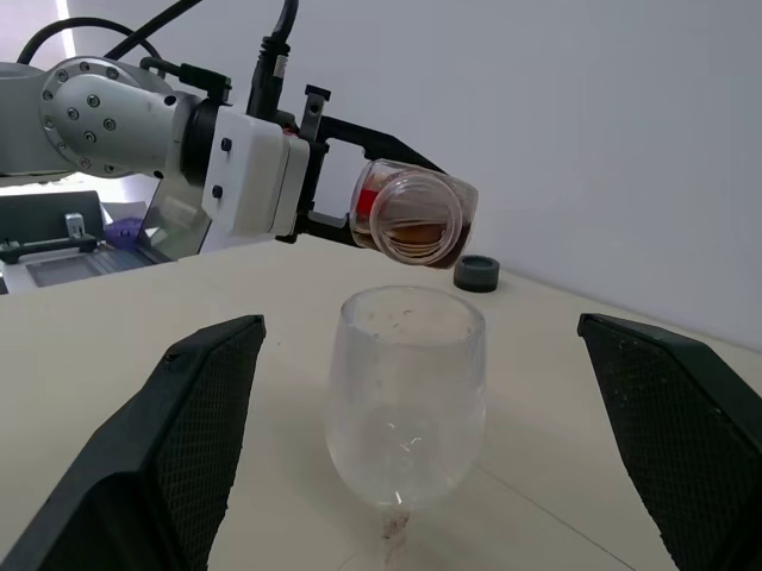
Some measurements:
Edge to edge, the bottle spans 0.057 m.
The camera's distance to the bottle comes out to 0.213 m.
